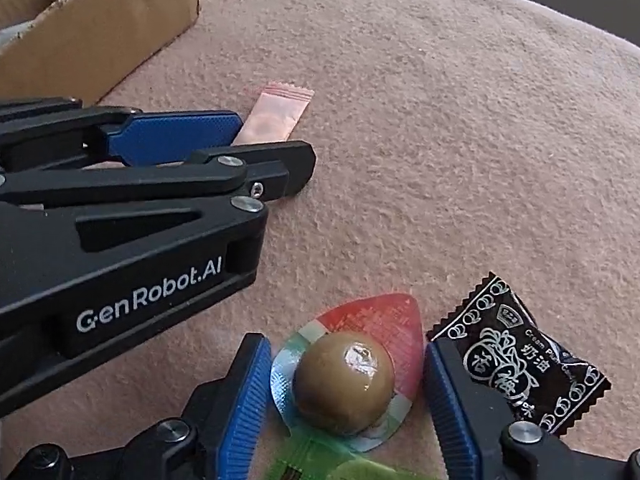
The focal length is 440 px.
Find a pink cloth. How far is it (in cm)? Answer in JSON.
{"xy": [481, 130], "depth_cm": 16.4}
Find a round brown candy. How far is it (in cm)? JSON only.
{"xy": [346, 376], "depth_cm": 10.6}
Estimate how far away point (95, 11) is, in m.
0.164
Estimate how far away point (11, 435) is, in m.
0.113
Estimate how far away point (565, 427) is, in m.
0.101
